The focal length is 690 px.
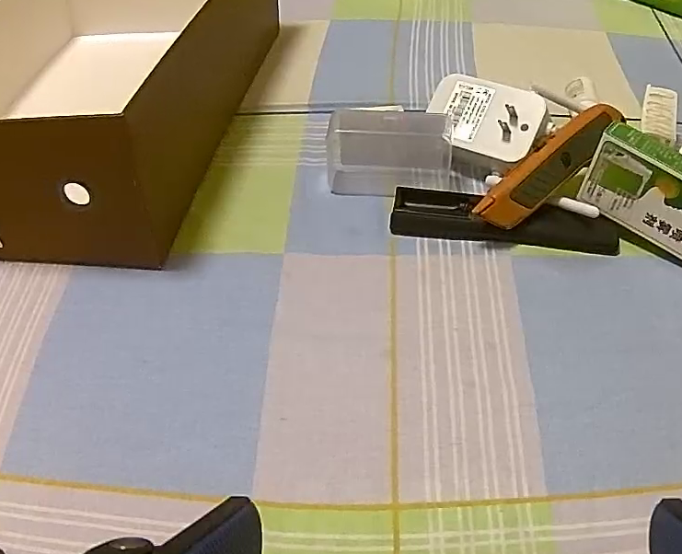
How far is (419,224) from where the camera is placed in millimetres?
452

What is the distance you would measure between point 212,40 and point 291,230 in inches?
6.22

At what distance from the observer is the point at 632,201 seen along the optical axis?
42.4cm

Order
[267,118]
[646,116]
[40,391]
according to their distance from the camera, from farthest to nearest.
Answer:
[267,118] → [646,116] → [40,391]

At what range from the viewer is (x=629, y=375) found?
0.366 m

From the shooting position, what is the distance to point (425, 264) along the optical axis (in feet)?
1.433

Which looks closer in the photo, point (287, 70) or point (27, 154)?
point (27, 154)

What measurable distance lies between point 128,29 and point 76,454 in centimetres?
50.5

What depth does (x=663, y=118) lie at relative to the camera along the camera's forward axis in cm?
48.5

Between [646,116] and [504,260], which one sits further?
[646,116]

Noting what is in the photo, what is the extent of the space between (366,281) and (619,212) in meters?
0.176

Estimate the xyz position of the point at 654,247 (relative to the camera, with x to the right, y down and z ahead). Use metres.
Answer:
(0.215, -0.024, 0.441)

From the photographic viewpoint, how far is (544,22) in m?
0.686

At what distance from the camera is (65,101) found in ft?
1.997

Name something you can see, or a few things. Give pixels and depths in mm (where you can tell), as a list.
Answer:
- black flat case (502, 225): 432 mm
- checked tablecloth (383, 382): 374 mm
- orange utility knife (544, 161): 433 mm
- clear plastic box (387, 152)
- green-and-white carton (677, 202): 404 mm
- empty brown box (107, 152): 379 mm

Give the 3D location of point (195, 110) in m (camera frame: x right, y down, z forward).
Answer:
(-0.105, -0.118, 0.473)

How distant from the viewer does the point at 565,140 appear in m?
0.439

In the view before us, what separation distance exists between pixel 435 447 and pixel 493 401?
43mm
